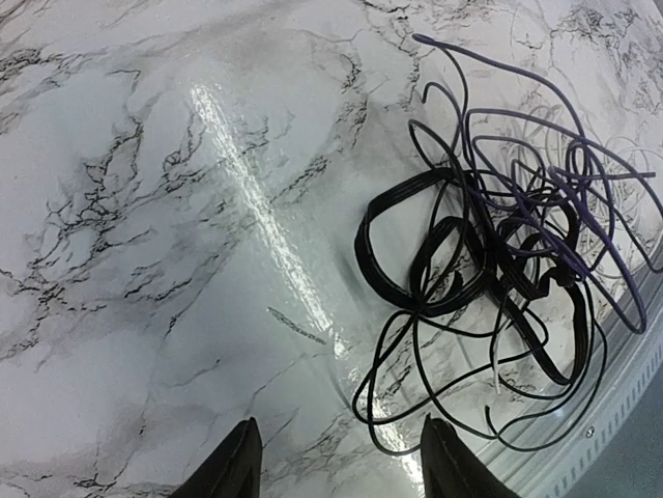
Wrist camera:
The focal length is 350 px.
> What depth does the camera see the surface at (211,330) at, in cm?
The surface at (211,330) sits about 13.3 centimetres away.
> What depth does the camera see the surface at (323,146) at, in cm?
The surface at (323,146) sits about 14.6 centimetres away.
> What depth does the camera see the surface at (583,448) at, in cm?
The surface at (583,448) sits about 20.3 centimetres away.
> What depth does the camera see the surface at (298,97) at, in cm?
The surface at (298,97) sits about 14.4 centimetres away.
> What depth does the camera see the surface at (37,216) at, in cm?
The surface at (37,216) sits about 11.2 centimetres away.
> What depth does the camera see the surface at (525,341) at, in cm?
The surface at (525,341) sits about 17.7 centimetres away.
